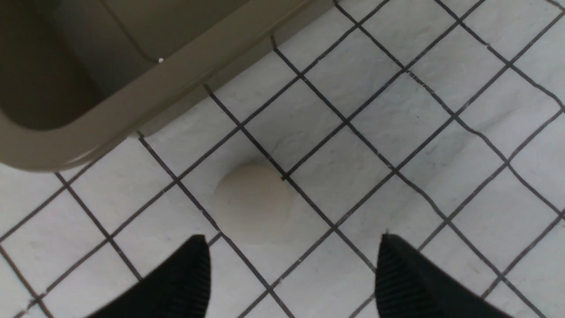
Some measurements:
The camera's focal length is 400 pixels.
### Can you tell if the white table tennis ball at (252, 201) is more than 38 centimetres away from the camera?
No.

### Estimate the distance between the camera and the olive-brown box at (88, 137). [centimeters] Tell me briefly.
The depth is 14.1 centimetres.

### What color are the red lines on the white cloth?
They're black, not red.

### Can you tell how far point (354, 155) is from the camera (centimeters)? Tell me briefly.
22.9 centimetres, roughly.

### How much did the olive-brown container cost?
The photo doesn't show what the container cost, so I can't tell.

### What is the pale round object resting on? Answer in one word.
Cloth

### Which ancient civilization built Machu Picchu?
Machu Picchu was built by the Inca.

